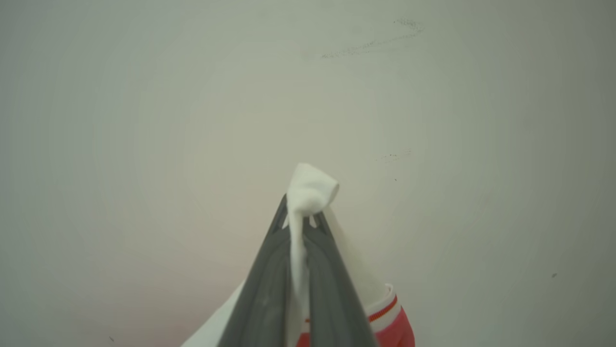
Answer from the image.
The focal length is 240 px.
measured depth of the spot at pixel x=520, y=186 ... 10.8 inches.
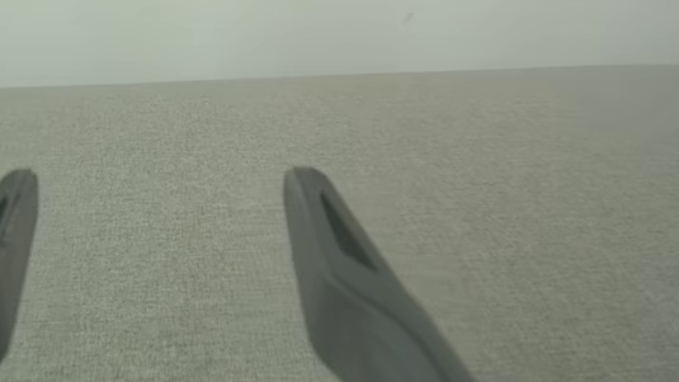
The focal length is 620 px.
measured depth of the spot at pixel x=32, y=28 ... 21.1 inches.
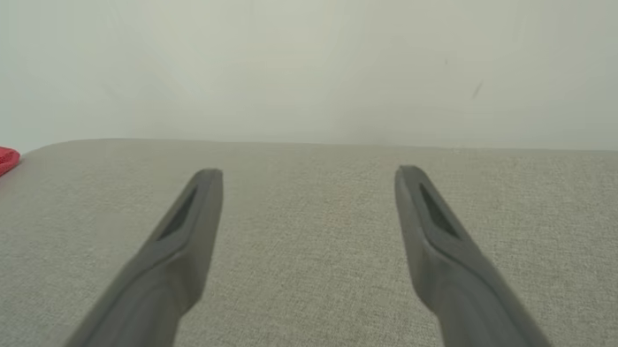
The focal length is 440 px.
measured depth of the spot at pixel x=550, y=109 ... 17.9 inches.
